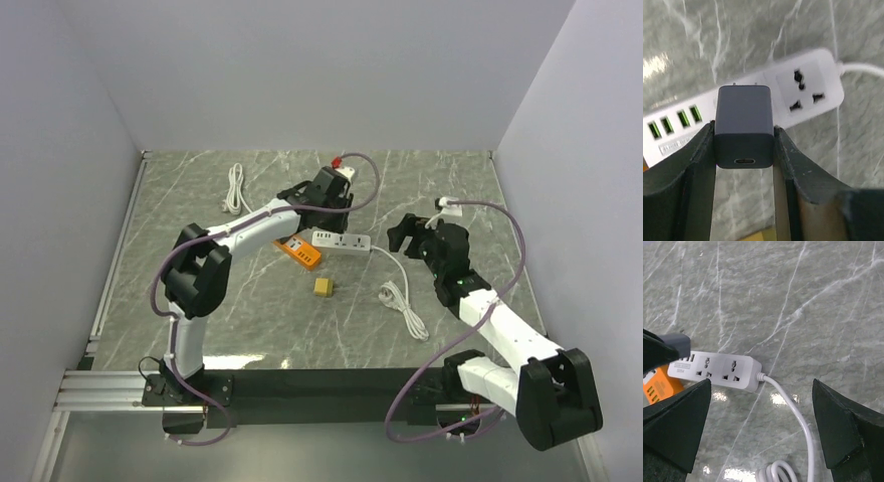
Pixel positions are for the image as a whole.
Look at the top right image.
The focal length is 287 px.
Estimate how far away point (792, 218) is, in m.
0.076
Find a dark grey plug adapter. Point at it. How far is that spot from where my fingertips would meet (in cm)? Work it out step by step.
Where the fingertips would meet: pixel (747, 132), depth ~ 14.9 cm
Dark grey plug adapter: pixel (744, 125), depth ~ 13.0 cm
Ahead = object depth - fingertip depth = 13.0 - 14.9 = -1.9 cm
Right of the fingertips ~ -0.1 cm
Down from the fingertips ~ -0.5 cm
Total distance = sqrt(ahead**2 + right**2 + down**2) = sqrt((-1.9)**2 + (-0.1)**2 + (-0.5)**2) = 2.0 cm
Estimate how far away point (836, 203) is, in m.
0.041
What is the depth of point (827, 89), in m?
0.222
